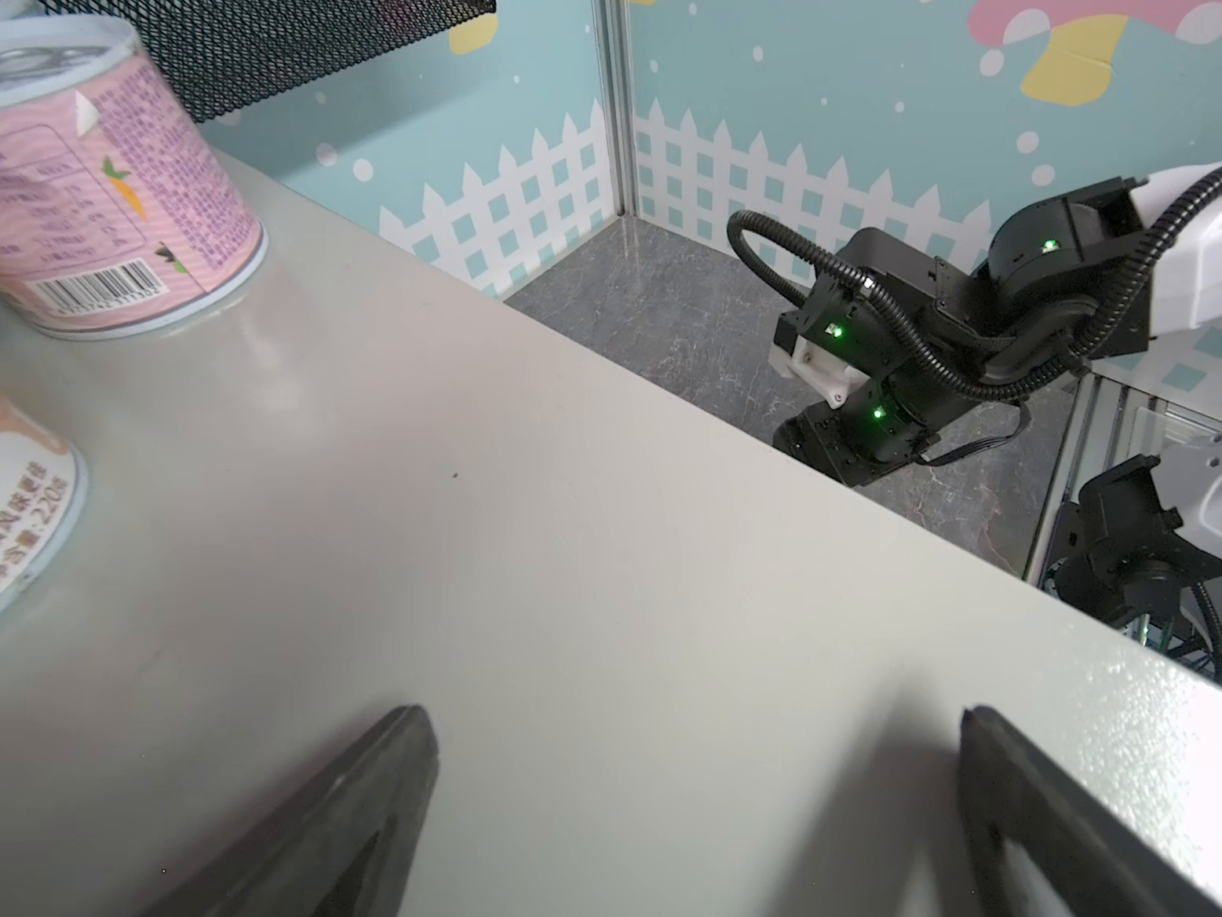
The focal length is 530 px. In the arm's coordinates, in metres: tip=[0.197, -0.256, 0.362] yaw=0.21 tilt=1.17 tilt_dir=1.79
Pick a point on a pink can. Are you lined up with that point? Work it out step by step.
Pink can: at (89, 188)
Going straight down, the gripper lands at: (685, 754)
Offset right in the picture: about -0.167 m
Offset up in the picture: about 0.124 m
Picture right, in the arm's axes = (cos(yaw), sin(yaw)) = (cos(0.21), sin(0.21)) = (0.978, 0.208)
Picture up, in the arm's axes = (-sin(yaw), cos(yaw)) = (-0.208, 0.978)
Move = offset right * picture right + offset up * picture up = -0.167 * (0.978, 0.208) + 0.124 * (-0.208, 0.978) = (-0.189, 0.087) m
New position = tip + move = (0.197, -0.256) + (-0.189, 0.087) = (0.008, -0.169) m
Length of the move = sqrt((-0.189)^2 + 0.087^2) = 0.208 m
Lined up (within 0.02 m)? 0.208 >= 0.02, so no
